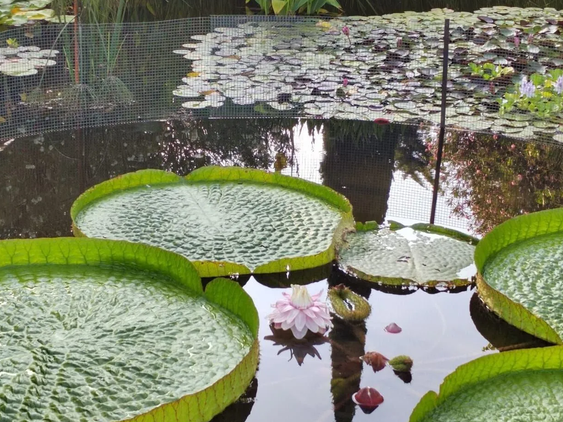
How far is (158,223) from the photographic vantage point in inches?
103

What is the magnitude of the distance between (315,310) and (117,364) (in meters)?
0.63

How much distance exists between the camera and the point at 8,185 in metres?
3.32

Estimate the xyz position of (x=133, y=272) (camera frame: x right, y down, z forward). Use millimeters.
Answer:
(-483, 201, 2247)

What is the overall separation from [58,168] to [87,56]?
44.3 inches

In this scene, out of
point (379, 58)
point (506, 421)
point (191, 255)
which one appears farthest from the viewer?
point (379, 58)

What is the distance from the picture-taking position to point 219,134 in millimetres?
4127

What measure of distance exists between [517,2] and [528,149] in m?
4.43

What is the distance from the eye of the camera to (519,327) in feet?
7.06

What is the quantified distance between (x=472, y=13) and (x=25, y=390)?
20.1 feet

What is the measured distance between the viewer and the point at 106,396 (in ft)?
5.55

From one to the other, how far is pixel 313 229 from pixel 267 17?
341 centimetres

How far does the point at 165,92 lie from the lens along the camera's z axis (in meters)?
4.59

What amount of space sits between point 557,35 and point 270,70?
7.80 feet

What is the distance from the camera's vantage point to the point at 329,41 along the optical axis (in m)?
5.29

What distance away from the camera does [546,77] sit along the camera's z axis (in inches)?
176

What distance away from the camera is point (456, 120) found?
4.32 m

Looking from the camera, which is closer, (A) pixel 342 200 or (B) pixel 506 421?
(B) pixel 506 421

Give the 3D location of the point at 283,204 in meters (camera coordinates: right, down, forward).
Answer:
(0.01, -0.03, 2.82)

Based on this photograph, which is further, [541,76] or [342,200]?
[541,76]

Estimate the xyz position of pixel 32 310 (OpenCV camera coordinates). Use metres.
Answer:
(-0.72, 0.29, 2.00)

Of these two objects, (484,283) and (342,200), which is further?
(342,200)

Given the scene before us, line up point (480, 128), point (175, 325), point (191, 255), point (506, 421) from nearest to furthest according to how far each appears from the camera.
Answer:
point (506, 421), point (175, 325), point (191, 255), point (480, 128)
